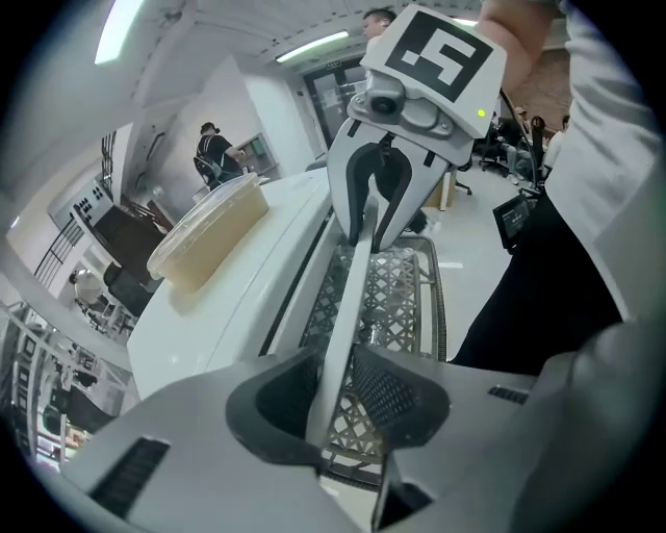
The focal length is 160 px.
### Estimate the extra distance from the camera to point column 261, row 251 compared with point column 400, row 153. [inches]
1.6 inches

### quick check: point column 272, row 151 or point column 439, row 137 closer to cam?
point column 439, row 137

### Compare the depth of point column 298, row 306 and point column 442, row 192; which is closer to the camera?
point column 298, row 306

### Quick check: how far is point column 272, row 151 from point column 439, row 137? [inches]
122.0 inches

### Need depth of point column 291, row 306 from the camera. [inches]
4.9 inches

